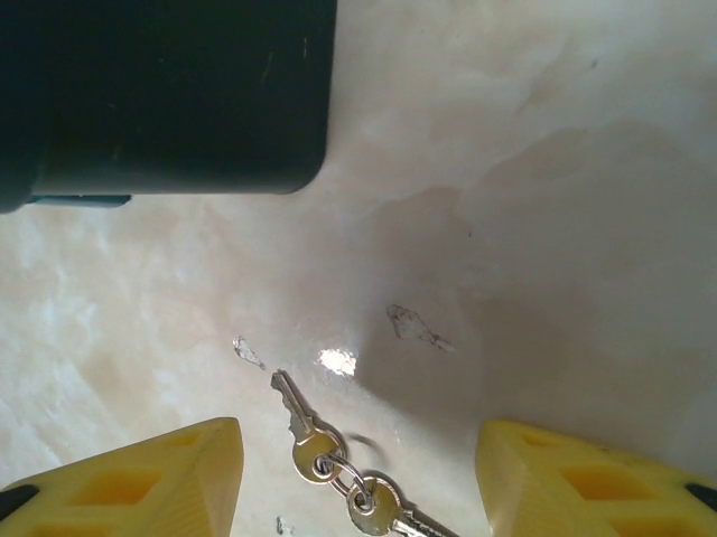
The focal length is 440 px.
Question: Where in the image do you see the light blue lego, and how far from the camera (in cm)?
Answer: No light blue lego in this image.

Question: How far is pixel (462, 83) from where the picture was taken? Report lengths in cm.
Answer: 8.3

Question: What distance separates the marble tabletop seen at (560, 168) from the camera? Report lengths in cm.
Answer: 7.7

Question: How far is pixel (179, 317) from me, looking through this camera? Report lengths in cm.
Answer: 13.6

